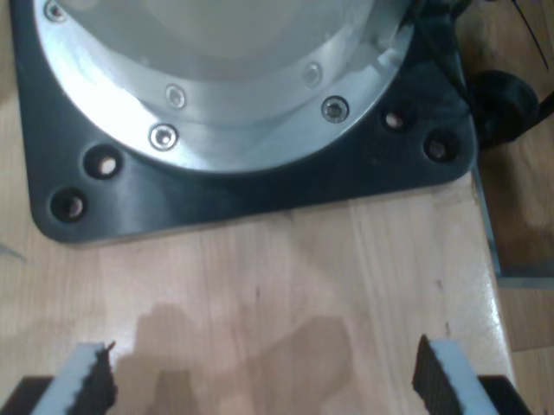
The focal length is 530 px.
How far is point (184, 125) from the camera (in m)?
0.163
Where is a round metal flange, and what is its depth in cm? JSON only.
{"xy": [256, 123], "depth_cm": 16.3}
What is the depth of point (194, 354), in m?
0.171
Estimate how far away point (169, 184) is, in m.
0.173
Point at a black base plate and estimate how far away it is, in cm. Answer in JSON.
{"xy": [149, 198], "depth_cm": 17.2}
